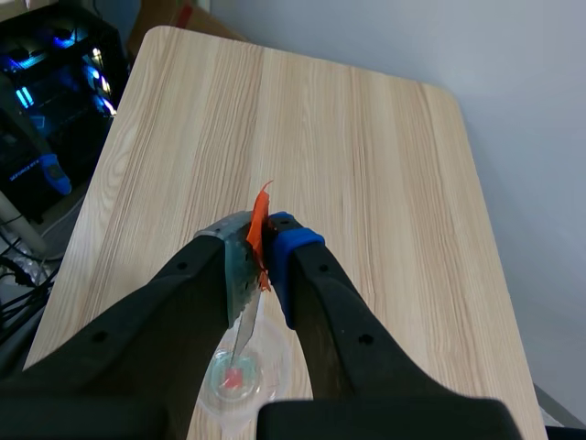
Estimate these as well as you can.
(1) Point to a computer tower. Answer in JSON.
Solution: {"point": [58, 55]}
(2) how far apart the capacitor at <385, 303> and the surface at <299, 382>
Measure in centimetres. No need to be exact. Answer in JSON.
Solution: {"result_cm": null}
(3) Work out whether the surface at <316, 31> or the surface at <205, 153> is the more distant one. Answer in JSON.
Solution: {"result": "surface at <316, 31>"}
